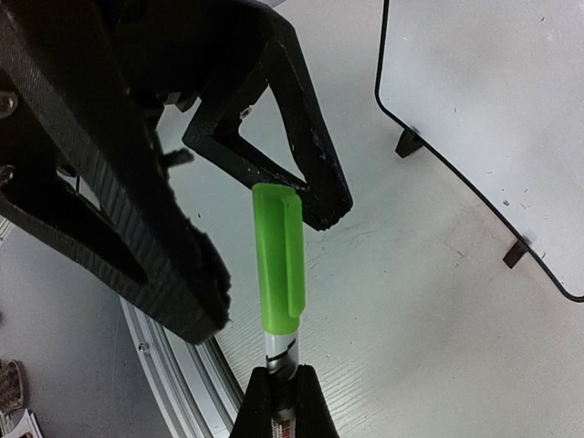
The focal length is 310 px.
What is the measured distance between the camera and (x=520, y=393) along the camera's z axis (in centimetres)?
19.4

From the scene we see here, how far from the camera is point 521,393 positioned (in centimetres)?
19.4

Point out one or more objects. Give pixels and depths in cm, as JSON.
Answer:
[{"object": "marker", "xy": [278, 350], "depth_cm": 8.6}, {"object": "whiteboard", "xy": [474, 82], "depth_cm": 20.0}]

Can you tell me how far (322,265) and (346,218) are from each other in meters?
0.053

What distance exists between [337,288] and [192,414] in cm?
20.0

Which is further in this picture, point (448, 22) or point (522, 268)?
point (522, 268)

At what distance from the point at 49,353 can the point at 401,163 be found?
57.4 cm

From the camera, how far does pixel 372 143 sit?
337mm

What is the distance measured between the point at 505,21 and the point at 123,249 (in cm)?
24.3

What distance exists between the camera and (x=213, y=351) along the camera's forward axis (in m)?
0.302

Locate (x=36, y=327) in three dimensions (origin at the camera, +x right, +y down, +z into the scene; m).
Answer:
(-0.432, 0.187, 0.407)

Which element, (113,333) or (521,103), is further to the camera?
(113,333)

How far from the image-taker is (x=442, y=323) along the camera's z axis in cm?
24.6

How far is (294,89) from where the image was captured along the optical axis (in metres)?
0.094

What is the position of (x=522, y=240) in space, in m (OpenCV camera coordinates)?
(0.214, 0.019, 0.228)

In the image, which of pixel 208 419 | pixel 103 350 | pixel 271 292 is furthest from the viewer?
pixel 103 350

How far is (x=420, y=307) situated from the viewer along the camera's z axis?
0.258m

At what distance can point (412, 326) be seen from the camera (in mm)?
255
